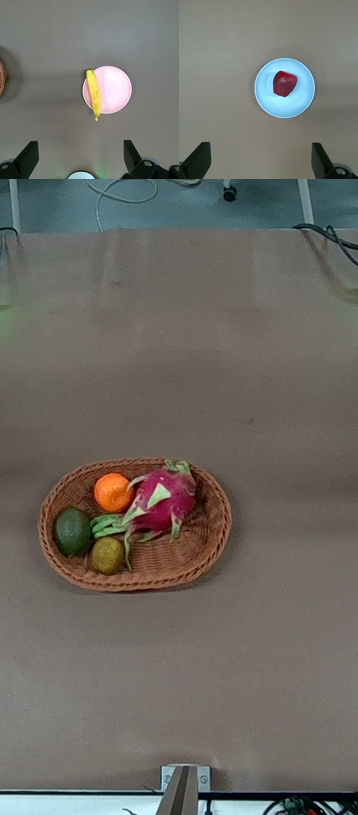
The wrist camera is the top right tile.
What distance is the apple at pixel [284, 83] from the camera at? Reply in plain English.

From where the picture was taken, the apple at pixel [284, 83] is about 20.3 in away.

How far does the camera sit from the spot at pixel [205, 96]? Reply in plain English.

The distance from the camera to the spot at pixel [205, 96] comes out to 23.9 in.

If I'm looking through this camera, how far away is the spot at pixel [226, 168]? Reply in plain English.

The spot at pixel [226, 168] sits 25.1 in from the camera.

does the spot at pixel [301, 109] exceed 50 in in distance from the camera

no

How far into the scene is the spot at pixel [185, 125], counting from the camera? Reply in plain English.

Measured from the camera, the spot at pixel [185, 125] is 24.5 in away.

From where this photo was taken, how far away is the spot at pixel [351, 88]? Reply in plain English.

Seen from the camera, the spot at pixel [351, 88] lies at a depth of 22.8 in.

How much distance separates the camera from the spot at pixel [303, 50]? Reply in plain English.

The camera is separated from the spot at pixel [303, 50] by 22.5 in.

